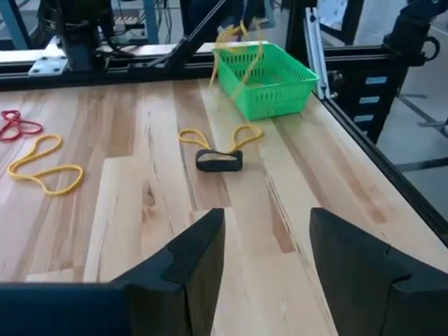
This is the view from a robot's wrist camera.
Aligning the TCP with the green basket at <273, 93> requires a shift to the right.
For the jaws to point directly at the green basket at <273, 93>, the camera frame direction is up.
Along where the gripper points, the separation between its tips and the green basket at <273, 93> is 13in.
